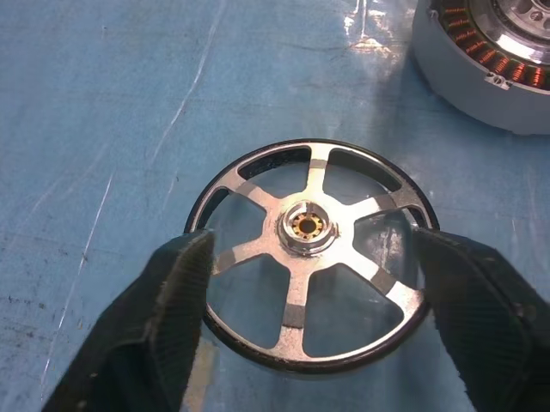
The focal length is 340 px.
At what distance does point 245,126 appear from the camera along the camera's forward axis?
0.506 feet

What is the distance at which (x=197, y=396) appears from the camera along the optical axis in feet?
0.408

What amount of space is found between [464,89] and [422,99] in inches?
0.95

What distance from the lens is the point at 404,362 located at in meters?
0.116

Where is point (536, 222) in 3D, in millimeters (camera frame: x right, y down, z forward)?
(97, 5, 125)

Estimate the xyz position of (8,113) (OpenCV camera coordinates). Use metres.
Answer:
(-0.151, -0.054, 0.185)

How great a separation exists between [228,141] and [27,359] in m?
0.130

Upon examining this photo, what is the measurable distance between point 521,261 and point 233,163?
11.2 centimetres

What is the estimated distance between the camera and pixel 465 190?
0.132 meters

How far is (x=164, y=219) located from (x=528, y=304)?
13.1 cm

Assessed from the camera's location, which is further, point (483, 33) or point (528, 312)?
point (483, 33)

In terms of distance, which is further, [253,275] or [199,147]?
[199,147]

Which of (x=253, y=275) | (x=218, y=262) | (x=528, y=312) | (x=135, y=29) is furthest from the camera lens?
(x=135, y=29)

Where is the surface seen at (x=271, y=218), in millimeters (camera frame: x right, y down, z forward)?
(-2, 3, 115)

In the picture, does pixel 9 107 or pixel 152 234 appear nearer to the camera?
pixel 152 234

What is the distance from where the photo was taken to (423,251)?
0.322 feet

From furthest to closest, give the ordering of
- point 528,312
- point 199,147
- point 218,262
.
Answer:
point 199,147, point 218,262, point 528,312

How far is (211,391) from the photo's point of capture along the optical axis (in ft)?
0.409

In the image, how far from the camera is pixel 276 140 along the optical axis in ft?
0.491

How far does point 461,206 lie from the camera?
130mm

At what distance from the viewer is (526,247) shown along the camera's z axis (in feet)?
0.406

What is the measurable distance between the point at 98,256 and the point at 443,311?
140 millimetres

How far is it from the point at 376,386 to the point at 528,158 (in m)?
0.105
